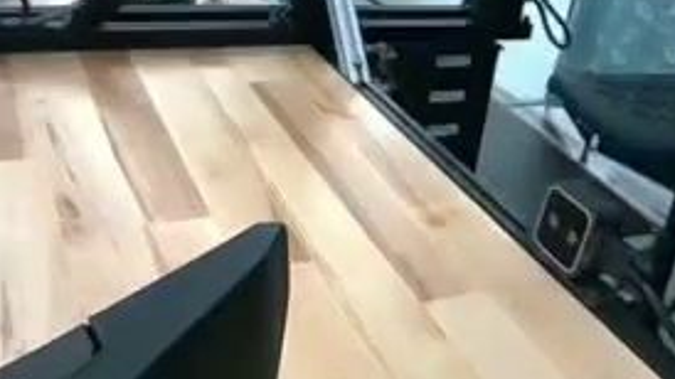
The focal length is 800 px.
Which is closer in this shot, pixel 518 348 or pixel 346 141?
pixel 518 348

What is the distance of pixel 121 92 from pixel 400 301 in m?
0.345

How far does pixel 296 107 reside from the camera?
2.319ft

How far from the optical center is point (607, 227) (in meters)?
0.474

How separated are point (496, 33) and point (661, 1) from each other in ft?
5.999

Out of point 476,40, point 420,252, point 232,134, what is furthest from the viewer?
point 476,40

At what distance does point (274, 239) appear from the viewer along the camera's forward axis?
102 millimetres

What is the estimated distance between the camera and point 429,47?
3.004 ft

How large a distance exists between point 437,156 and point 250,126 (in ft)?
0.505

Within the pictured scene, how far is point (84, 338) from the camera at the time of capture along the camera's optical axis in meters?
0.076

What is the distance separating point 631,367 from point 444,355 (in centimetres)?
10.6

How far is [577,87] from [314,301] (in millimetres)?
1057

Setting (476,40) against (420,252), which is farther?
(476,40)

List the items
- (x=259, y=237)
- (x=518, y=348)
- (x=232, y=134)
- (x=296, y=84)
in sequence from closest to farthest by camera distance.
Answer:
(x=259, y=237)
(x=518, y=348)
(x=232, y=134)
(x=296, y=84)

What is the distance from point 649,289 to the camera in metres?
0.461

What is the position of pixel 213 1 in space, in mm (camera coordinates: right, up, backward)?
(-145, 225, -959)

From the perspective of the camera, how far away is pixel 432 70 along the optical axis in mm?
928

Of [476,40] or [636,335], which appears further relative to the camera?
[476,40]

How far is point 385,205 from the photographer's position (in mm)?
570

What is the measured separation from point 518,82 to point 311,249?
2782 mm

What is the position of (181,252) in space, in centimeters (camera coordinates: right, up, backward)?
(-9.2, -3.7, -49.4)

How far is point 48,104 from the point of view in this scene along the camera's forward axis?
65.9 centimetres

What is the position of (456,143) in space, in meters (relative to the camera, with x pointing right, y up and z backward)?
(0.151, 0.058, -0.991)
